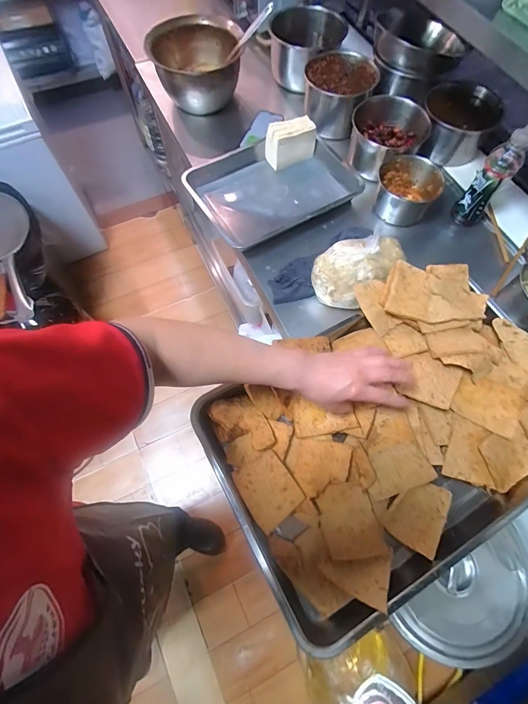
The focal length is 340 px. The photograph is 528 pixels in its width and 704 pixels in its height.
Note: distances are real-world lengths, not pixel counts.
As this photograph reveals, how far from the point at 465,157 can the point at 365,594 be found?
1064 mm

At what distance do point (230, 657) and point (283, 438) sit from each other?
1135 millimetres

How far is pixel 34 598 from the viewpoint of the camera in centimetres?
21.8

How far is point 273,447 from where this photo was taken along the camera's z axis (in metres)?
0.54

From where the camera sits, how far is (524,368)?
0.59 meters

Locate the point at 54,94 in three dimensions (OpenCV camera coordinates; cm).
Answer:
(-130.6, -159.9, 211.9)

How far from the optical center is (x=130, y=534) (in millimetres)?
522

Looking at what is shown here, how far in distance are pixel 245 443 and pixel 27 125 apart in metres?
1.40

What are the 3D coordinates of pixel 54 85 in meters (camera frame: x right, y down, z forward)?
(-1.275, -1.623, 2.075)

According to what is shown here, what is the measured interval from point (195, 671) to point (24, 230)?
1.68 meters

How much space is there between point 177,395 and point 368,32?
158.5cm

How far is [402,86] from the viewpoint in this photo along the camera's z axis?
3.071ft

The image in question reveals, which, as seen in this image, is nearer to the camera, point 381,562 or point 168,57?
point 381,562

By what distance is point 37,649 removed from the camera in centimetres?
21.1

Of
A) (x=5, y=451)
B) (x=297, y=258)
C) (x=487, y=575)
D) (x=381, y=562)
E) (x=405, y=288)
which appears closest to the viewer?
(x=5, y=451)

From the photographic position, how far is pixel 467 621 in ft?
2.81

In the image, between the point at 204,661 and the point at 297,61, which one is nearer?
the point at 297,61

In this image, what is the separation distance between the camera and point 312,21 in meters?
1.01

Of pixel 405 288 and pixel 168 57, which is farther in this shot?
pixel 168 57

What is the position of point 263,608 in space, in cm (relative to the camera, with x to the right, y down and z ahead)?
(-0.1, 93.3, 123.8)

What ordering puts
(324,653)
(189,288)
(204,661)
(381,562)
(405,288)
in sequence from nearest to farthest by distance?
(324,653) < (381,562) < (405,288) < (204,661) < (189,288)

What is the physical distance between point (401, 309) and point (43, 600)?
604 millimetres

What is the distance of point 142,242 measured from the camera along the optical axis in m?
1.88
